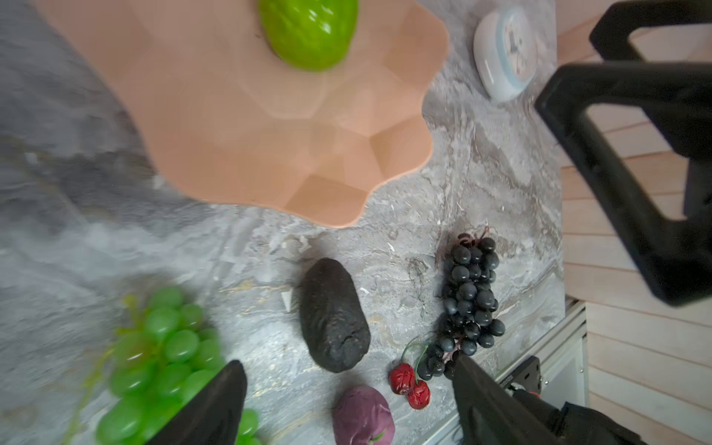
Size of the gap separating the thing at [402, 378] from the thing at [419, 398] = 12 millimetres
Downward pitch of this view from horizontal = 60°
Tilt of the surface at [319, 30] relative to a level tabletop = 40°
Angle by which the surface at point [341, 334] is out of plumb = 86°
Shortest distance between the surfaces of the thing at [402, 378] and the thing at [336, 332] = 90 millimetres
